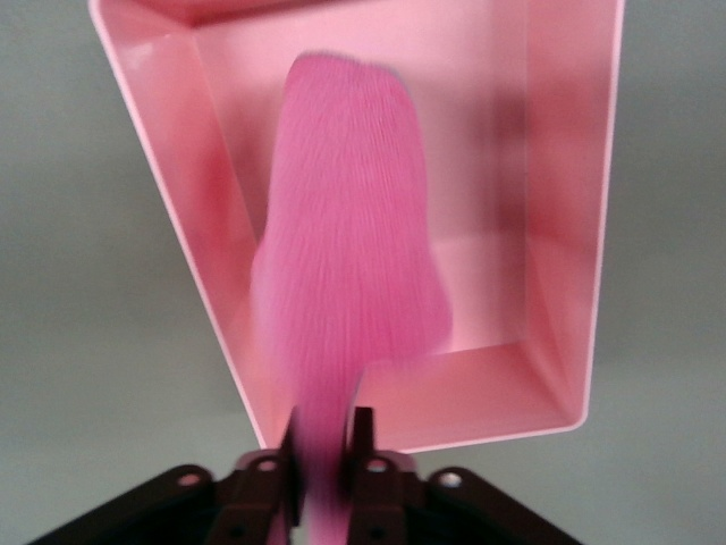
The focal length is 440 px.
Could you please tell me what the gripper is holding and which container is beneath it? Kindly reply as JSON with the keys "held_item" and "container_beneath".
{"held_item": "pink fabric-like item", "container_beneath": "pink bin"}
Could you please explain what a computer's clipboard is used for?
A clipboard temporarily stores copied or cut content so that it can be pasted elsewhere.
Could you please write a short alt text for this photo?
A black gripper holds a pink fabric-like item over a pink bin on a grey surface.
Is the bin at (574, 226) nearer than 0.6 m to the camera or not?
Yes
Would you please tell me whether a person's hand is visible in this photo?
No, none is visible.
